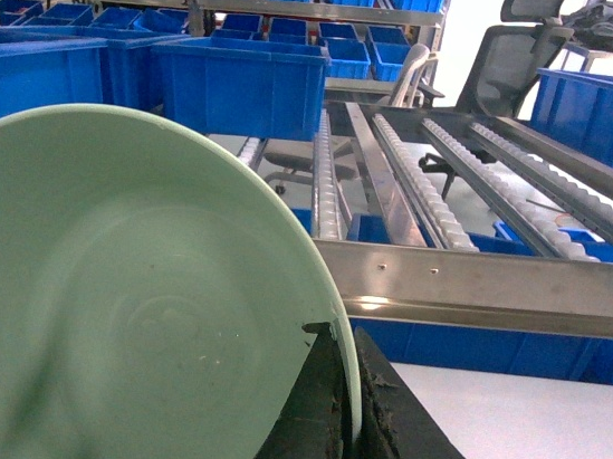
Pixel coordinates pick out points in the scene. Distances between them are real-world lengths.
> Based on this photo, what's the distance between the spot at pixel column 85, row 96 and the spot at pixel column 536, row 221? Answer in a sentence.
The distance from the spot at pixel column 85, row 96 to the spot at pixel column 536, row 221 is 30.2 inches.
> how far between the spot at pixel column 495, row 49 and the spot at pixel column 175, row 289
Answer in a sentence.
As the crow flies, the spot at pixel column 495, row 49 to the spot at pixel column 175, row 289 is 82.7 inches.
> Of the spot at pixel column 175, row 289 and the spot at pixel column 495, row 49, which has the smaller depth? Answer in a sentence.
Of the spot at pixel column 495, row 49 and the spot at pixel column 175, row 289, the one nearer the lens is the spot at pixel column 175, row 289.
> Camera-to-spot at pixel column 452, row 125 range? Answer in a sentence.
As far as I can tell, the spot at pixel column 452, row 125 is 52.5 inches from the camera.
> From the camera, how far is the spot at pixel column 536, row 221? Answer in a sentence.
The z-distance from the camera to the spot at pixel column 536, row 221 is 26.3 inches.
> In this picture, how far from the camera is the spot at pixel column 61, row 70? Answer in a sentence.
As far as I can tell, the spot at pixel column 61, row 70 is 27.5 inches from the camera.
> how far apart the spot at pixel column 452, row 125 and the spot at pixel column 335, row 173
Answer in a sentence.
The segment joining the spot at pixel column 452, row 125 and the spot at pixel column 335, row 173 has a length of 26.4 inches.
